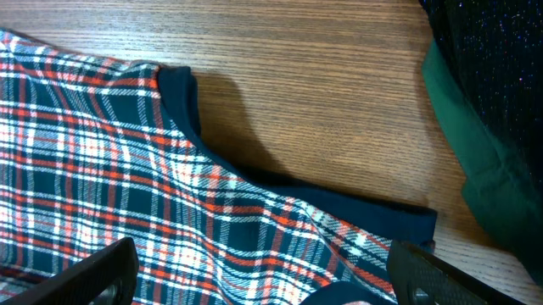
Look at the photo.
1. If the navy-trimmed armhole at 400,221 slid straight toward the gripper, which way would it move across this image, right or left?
left
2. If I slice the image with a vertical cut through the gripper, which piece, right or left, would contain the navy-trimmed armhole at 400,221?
right
